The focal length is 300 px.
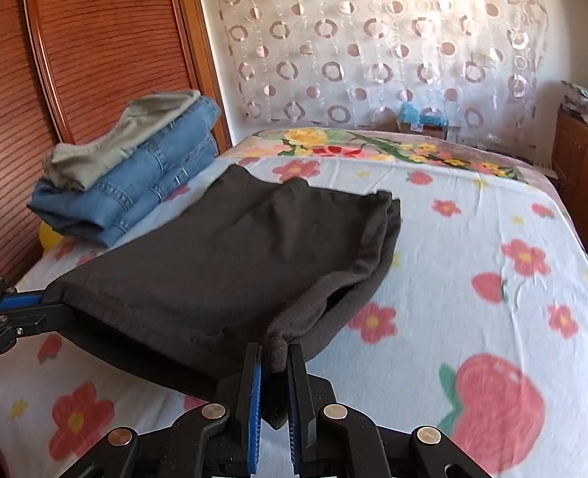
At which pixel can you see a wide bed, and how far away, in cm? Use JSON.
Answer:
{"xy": [521, 285], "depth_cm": 21.7}

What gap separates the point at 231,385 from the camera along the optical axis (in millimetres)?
89

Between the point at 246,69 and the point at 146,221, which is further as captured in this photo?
the point at 246,69

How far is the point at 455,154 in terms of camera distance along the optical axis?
1283mm

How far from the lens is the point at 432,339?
0.628 feet

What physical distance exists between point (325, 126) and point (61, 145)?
206.2cm

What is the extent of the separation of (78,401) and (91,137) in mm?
929

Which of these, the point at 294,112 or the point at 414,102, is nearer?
the point at 414,102

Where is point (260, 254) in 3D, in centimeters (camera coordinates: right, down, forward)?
(-2.8, 1.3, 26.2)

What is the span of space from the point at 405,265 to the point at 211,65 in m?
2.415

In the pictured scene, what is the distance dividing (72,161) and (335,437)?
41.9cm

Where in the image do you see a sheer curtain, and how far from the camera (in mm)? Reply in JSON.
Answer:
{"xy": [374, 39], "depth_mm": 1698}

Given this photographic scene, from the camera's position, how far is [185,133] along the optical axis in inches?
16.28

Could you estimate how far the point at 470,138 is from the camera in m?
1.812

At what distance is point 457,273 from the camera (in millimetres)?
238

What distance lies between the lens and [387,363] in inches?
7.20

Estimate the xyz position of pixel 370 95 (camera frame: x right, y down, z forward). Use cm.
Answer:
(52.8, -99.2, 195.8)

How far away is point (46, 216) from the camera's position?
32.7cm

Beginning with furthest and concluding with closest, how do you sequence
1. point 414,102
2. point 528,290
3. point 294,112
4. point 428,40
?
point 294,112 → point 414,102 → point 428,40 → point 528,290
